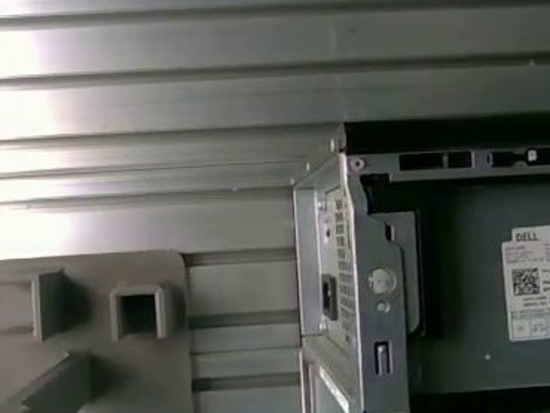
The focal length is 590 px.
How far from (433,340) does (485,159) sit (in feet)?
0.229

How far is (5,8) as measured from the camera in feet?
1.227

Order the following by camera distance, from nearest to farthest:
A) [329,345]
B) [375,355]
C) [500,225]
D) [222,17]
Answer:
[375,355] → [500,225] → [329,345] → [222,17]

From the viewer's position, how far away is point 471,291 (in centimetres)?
22.5

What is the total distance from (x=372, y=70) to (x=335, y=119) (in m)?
0.041

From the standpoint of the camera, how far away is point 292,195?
381 mm

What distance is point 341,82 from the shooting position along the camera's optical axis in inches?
15.28

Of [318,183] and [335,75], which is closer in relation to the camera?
[318,183]

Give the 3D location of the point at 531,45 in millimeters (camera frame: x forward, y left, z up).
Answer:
(400, -169, 107)

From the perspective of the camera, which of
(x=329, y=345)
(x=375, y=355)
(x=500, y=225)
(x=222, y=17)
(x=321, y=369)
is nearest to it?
(x=375, y=355)

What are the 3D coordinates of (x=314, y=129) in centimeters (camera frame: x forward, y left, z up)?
(38.5, -2.5, 4.9)

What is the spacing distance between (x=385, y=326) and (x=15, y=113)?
0.282 meters

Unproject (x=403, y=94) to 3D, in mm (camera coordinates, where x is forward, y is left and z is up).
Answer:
(391, -83, 73)

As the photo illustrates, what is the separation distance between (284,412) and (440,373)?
174 mm

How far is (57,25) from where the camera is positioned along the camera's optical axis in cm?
37.6

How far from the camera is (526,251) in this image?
227mm

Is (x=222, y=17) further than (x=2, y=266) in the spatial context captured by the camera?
Yes

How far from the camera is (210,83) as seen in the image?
1.252 feet

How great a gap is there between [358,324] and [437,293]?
0.034 metres

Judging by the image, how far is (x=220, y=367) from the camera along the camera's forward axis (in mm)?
371

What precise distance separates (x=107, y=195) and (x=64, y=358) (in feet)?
0.348

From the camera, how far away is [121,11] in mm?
380

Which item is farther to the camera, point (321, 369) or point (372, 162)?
point (321, 369)
